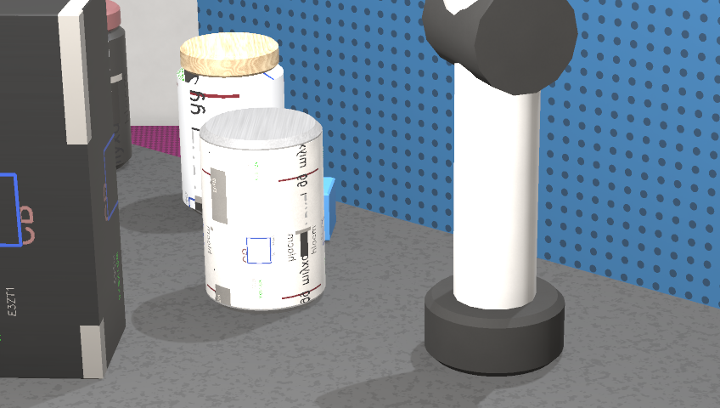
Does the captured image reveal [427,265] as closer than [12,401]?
No

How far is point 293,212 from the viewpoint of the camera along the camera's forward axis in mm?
1065

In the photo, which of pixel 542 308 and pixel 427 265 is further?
pixel 427 265

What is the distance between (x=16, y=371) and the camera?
1.003 metres

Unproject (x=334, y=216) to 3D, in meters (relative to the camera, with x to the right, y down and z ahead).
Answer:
(-0.017, 0.008, 1.221)

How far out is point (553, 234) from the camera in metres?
1.443

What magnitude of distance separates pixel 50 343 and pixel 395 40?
580 mm

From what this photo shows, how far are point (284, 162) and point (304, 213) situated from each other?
3.7cm

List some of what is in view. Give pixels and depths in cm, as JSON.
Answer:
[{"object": "can", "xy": [263, 209], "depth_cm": 105.8}]

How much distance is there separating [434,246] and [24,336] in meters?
0.307

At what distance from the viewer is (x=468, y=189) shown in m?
0.983

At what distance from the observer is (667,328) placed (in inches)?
41.66

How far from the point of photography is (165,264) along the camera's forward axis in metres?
1.162

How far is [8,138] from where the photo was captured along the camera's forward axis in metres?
0.956

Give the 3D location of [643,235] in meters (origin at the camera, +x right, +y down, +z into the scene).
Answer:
(0.218, 0.024, 1.385)

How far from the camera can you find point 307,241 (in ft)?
3.536

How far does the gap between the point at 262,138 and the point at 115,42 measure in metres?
0.294

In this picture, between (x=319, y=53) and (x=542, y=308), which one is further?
(x=319, y=53)
